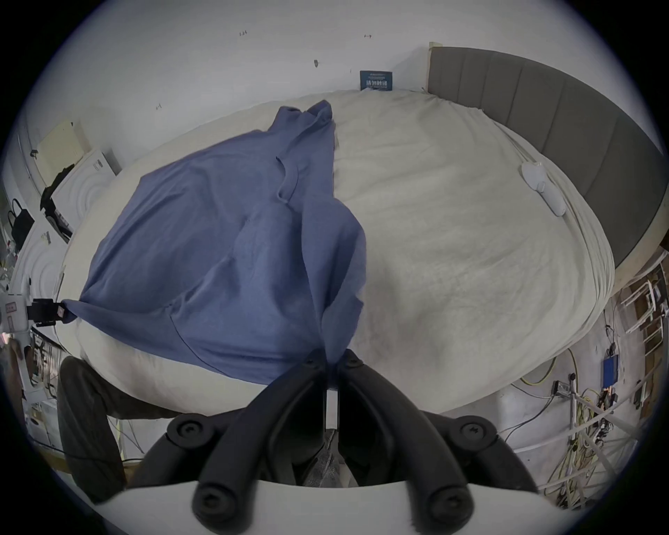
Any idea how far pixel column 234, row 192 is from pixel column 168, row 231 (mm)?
roughly 126 millimeters
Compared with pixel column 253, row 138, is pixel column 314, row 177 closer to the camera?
yes
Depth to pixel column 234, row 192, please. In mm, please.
roughly 257 millimeters
